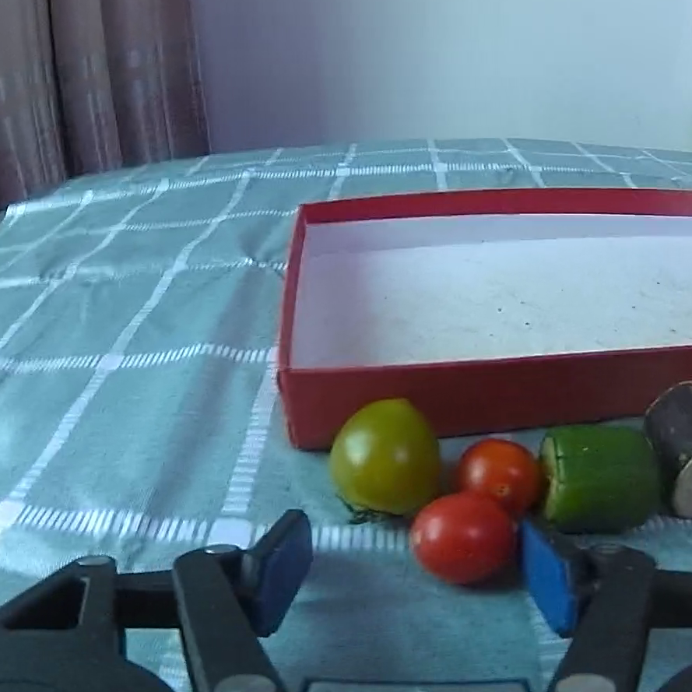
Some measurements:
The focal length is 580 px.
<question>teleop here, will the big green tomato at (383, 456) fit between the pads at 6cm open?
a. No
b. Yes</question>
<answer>b</answer>
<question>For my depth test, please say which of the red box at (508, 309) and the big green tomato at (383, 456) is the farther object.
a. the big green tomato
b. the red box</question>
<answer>b</answer>
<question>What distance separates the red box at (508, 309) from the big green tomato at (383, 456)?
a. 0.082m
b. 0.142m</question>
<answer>b</answer>
